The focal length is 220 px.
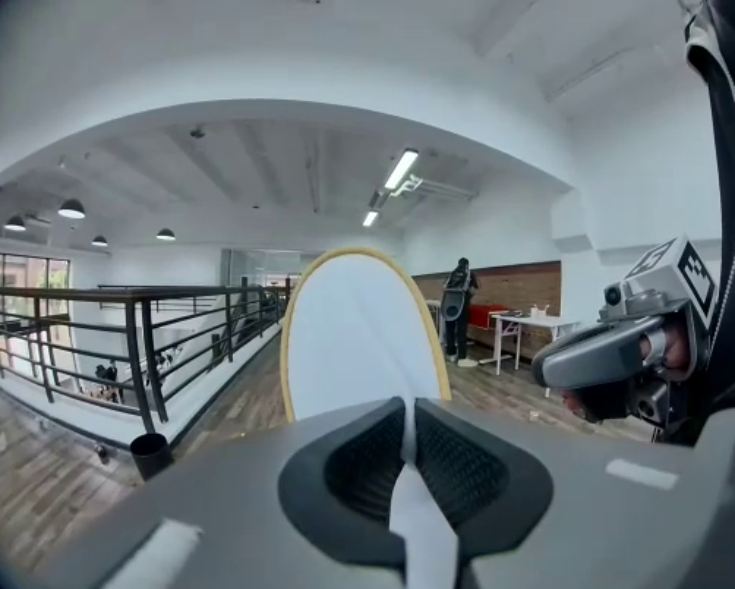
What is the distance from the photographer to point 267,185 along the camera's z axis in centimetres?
485.3

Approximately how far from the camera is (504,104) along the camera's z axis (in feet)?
4.344

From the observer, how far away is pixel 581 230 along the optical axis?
58.23 inches

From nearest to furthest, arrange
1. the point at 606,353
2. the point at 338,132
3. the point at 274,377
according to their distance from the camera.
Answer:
the point at 606,353 < the point at 274,377 < the point at 338,132

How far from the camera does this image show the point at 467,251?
147.29 inches

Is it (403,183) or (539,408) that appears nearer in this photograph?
(539,408)

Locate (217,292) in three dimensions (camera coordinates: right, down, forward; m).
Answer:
(-1.663, -0.022, 2.279)

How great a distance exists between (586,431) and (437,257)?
4.288m

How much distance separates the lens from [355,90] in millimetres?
1136

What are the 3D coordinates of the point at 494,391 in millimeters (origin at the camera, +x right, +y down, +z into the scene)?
(1265, 1019, 1908)

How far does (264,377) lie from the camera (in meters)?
2.443

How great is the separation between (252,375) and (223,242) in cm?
459.9

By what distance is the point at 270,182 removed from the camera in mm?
4705

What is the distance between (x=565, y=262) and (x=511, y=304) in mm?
1132

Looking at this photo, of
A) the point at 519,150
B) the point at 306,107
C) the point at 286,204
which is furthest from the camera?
the point at 286,204

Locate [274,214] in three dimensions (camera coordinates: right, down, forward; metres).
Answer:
(-2.544, -2.119, 5.694)

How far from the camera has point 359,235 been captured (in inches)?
239.78

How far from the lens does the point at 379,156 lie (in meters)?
3.471

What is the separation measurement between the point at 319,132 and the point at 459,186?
259.4 cm

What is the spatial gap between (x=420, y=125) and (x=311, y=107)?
717 millimetres

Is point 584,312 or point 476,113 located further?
point 584,312

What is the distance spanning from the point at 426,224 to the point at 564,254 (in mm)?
3728

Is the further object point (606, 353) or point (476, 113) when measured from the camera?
point (476, 113)
